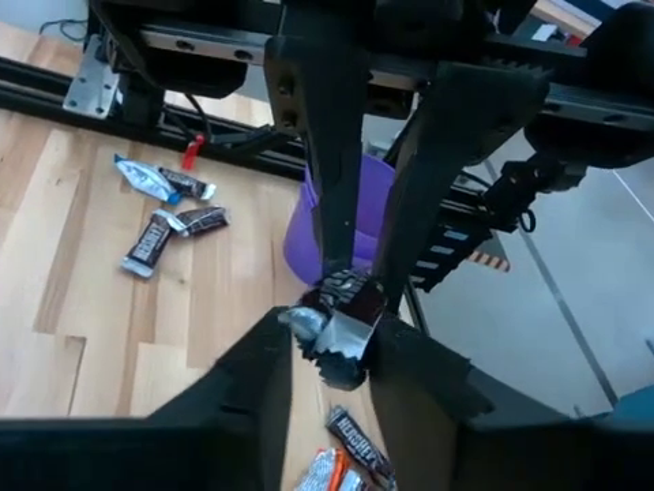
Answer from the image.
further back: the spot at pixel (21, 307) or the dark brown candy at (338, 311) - The spot at pixel (21, 307).
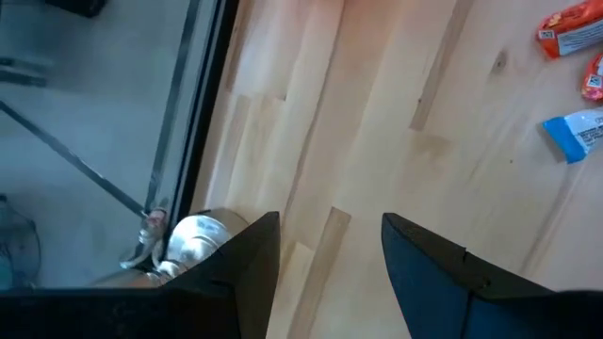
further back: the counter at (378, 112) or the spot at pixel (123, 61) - The spot at pixel (123, 61).
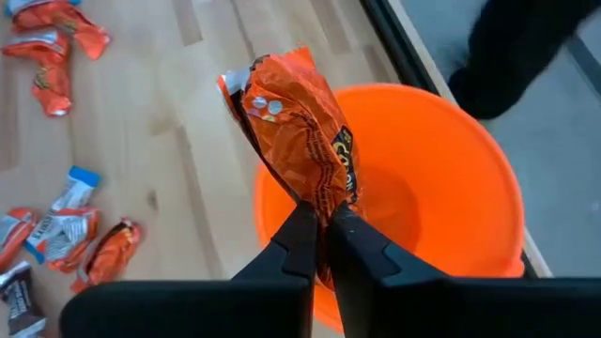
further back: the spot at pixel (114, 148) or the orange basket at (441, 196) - The spot at pixel (114, 148).
